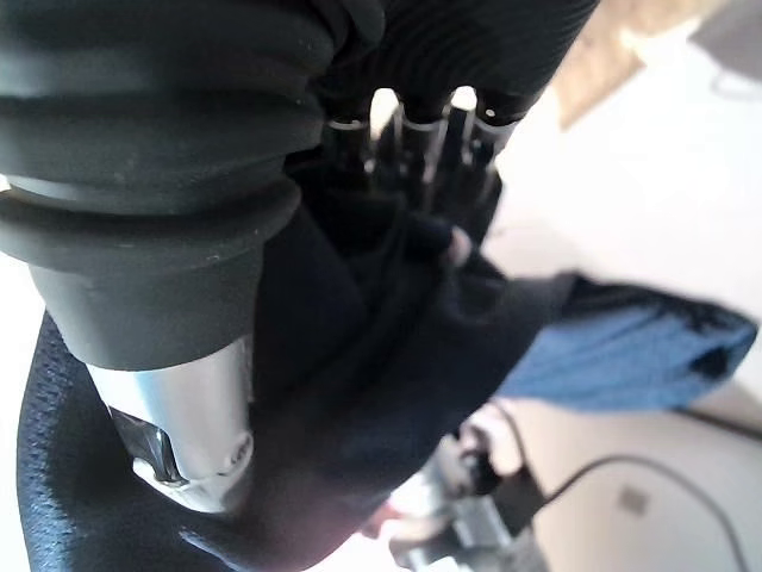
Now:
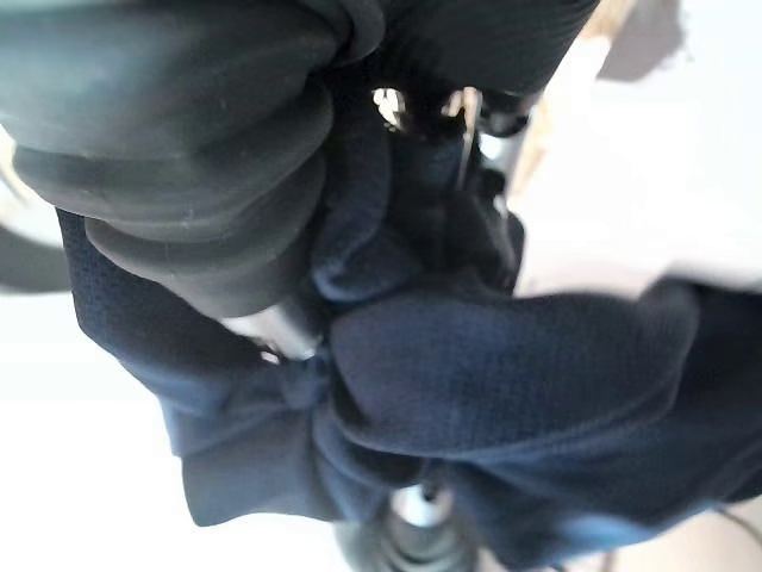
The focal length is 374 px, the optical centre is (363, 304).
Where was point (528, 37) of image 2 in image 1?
on the gripper
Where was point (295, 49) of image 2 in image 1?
on the gripper
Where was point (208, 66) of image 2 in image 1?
on the gripper
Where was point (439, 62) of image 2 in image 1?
on the gripper
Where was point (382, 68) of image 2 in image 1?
on the gripper
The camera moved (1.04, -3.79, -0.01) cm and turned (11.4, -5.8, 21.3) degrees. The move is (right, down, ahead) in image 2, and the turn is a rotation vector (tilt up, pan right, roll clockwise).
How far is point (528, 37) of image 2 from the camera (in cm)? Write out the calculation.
In image 1: it moves with the camera, so can't triangulate
Depth ~ 6.6 cm
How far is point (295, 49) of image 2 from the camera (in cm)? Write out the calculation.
In image 1: it moves with the camera, so can't triangulate
Depth ~ 4.8 cm
